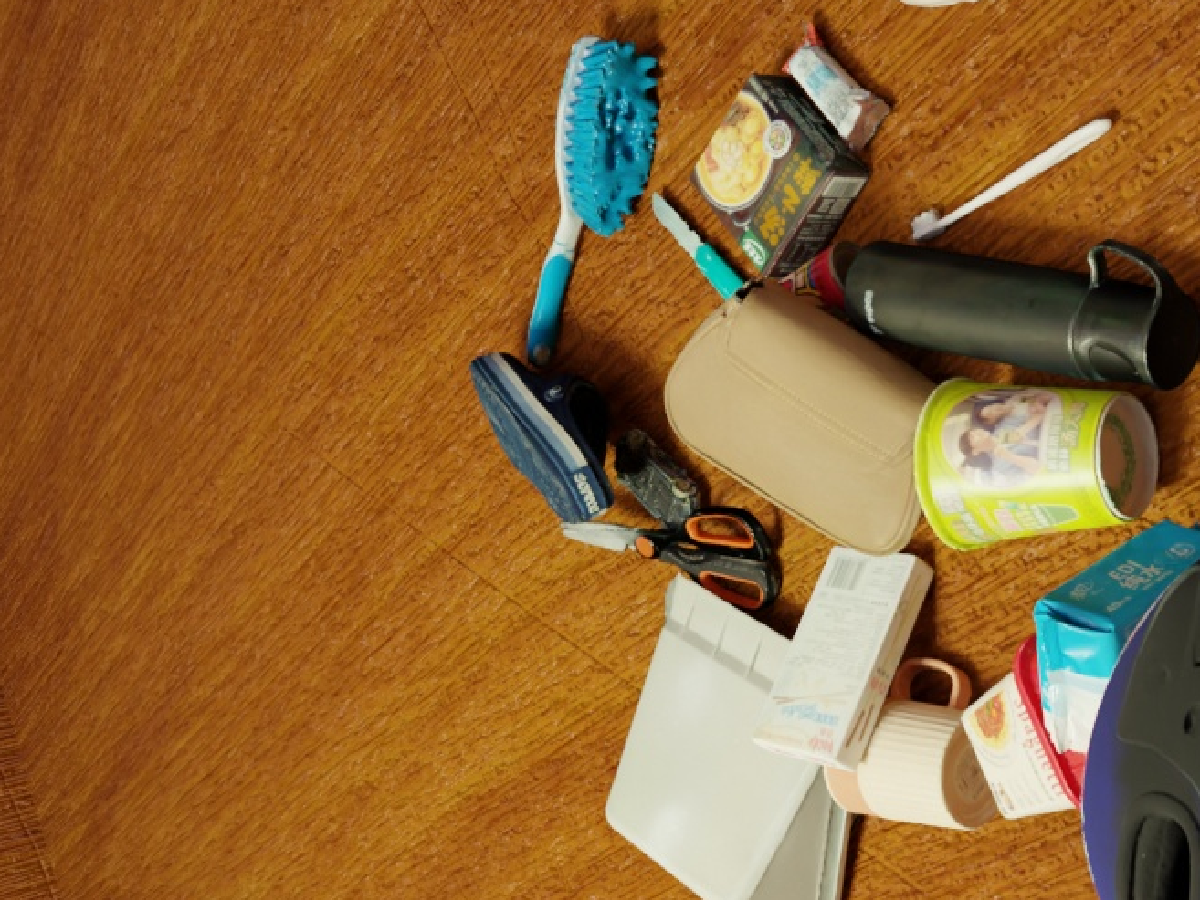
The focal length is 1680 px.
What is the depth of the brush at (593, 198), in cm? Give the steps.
Edges: (585, 36), (543, 366)
True span across the view ≈ 27.9 cm
Span in pixels = sqrt((585 - 543)^2 + (366 - 36)^2) = 333 px
Depth = focal length * true span / span in pixels = 1680 * 27.9 / 333 = 140.8 cm
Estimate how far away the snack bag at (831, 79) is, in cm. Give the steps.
Edges: (796, 49), (875, 133)
True span across the view ≈ 8.2 cm
Span in pixels = sqrt((875 - 796)^2 + (133 - 49)^2) = 115 px
Depth = focal length * true span / span in pixels = 1680 * 8.2 / 115 = 119.8 cm
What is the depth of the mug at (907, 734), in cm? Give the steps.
Edges: (823, 776), (984, 776)
True span across the view ≈ 11.2 cm
Span in pixels = 984 - 823 = 161 px
Depth = focal length * true span / span in pixels = 1680 * 11.2 / 161 = 116.9 cm
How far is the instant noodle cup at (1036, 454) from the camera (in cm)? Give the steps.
Edges: (914, 465), (1159, 465)
True span across the view ≈ 15.2 cm
Span in pixels = 1159 - 914 = 245 px
Depth = focal length * true span / span in pixels = 1680 * 15.2 / 245 = 104.2 cm
